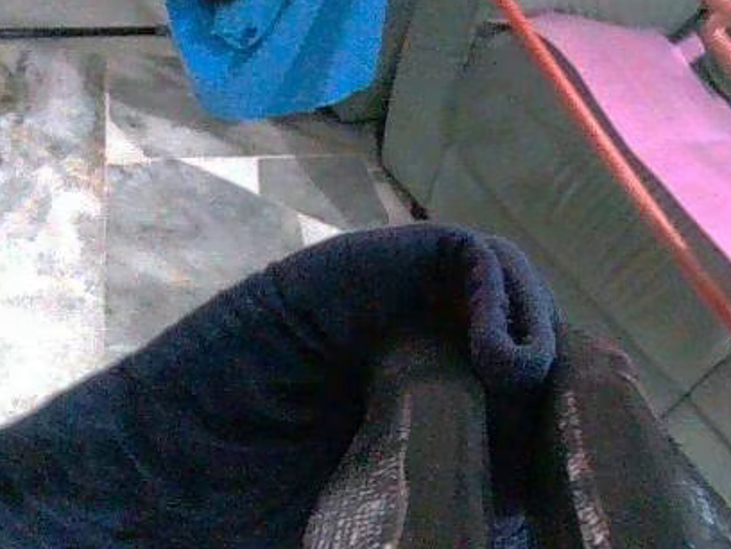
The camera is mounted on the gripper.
Need depth of the surface at 138,535 from the camera. I need it in meters.
0.106 meters

what depth is the surface at 464,438 at
I need it in meters.
0.066 meters

What depth would a depth sensor at the camera report for the surface at 287,467 in meters?
0.100 meters

Estimate how far the surface at 464,438 lies from the surface at 106,144 in the physical scene. I need it in meters.
1.227 meters

Depth-wise, which is further back, the surface at 149,413 or the surface at 590,476?
the surface at 149,413

Tell me the distance from the viewpoint to the surface at 106,144. I need it in meters.
1.202 meters

Where along the depth axis is the surface at 511,409, counting from the camera in meters?
0.075 meters

